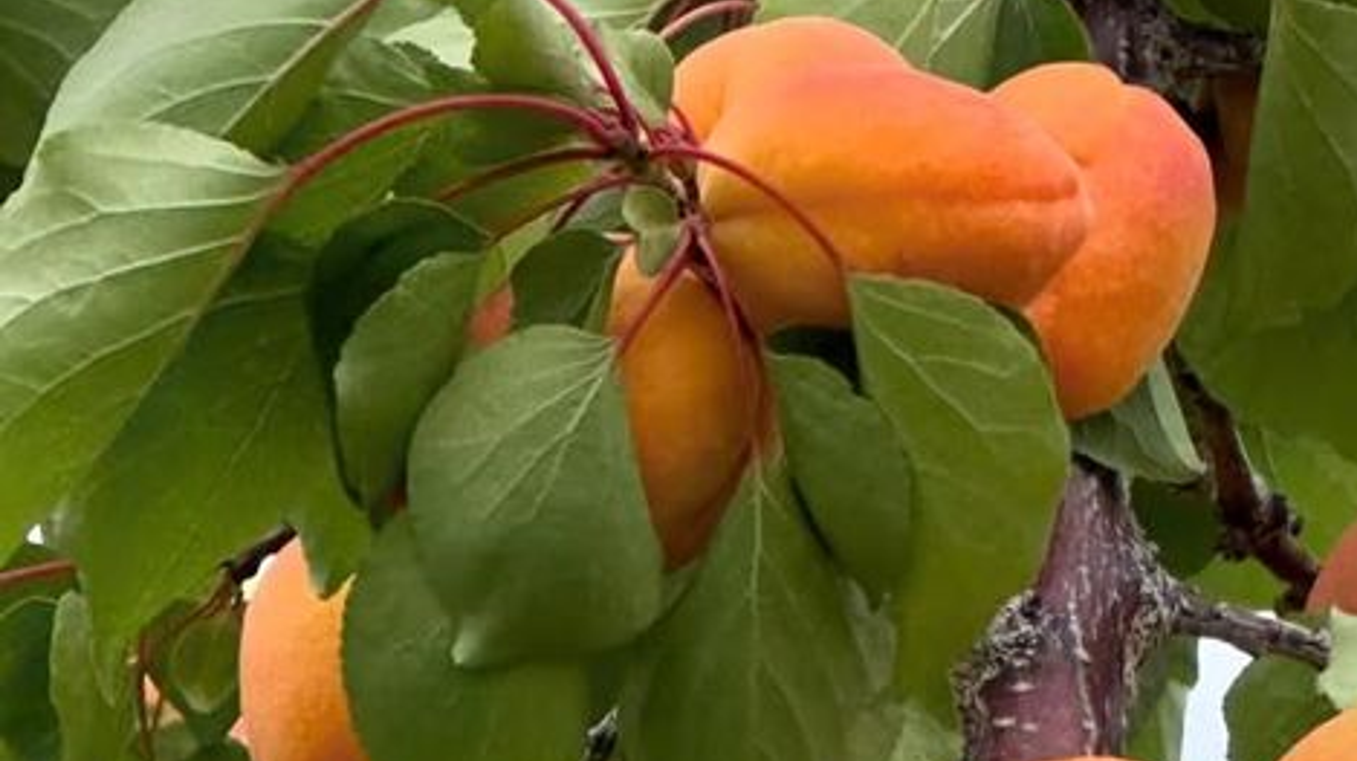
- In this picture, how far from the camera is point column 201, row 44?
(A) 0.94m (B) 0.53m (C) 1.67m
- A
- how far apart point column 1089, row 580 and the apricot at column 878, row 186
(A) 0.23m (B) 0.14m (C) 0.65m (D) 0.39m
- B
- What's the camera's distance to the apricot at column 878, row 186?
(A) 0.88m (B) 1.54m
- A
